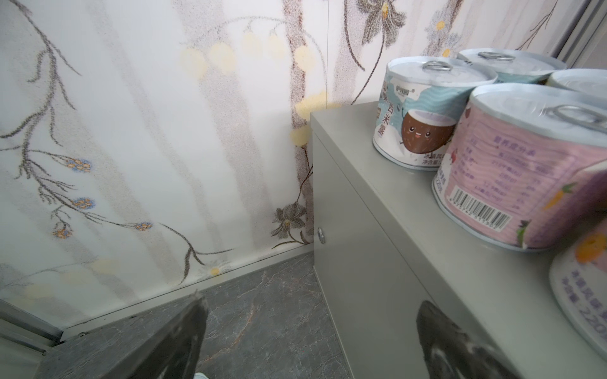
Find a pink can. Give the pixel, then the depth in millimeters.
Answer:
(518, 171), 101 millimeters

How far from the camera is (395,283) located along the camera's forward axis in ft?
0.513

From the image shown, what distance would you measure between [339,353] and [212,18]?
1.679 feet

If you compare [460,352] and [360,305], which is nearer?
[460,352]

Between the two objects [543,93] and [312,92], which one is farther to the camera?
[312,92]

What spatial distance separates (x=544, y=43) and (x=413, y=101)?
63.8cm

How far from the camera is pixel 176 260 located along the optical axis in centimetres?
44.5

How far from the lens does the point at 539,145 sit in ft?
0.300

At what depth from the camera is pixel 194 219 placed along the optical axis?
0.406m

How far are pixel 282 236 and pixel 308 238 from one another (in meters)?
0.077

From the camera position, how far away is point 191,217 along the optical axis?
0.402 meters

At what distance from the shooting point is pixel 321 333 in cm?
39.7

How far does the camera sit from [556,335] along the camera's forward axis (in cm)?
8.8

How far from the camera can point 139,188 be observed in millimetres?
337

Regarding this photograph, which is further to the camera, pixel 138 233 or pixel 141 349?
pixel 138 233

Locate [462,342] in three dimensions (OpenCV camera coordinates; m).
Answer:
(0.049, 0.047, 0.069)

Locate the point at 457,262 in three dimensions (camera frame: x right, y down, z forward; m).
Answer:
(0.079, 0.038, 0.114)

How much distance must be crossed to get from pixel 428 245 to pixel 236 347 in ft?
1.342
